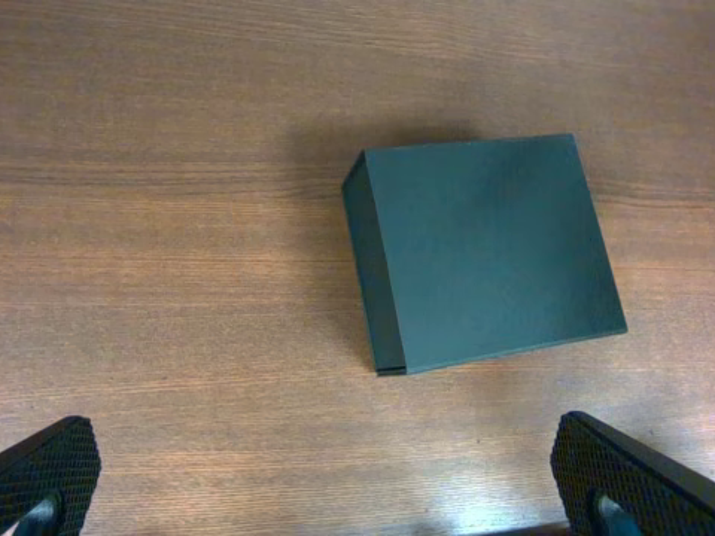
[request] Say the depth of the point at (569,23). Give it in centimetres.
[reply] 59.6 cm
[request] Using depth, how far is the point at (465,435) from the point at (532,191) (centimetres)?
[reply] 22.8 cm
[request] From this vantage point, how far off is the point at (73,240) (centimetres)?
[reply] 39.7 cm
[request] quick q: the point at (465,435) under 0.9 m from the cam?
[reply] Yep
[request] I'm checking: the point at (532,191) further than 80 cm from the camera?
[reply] Nope
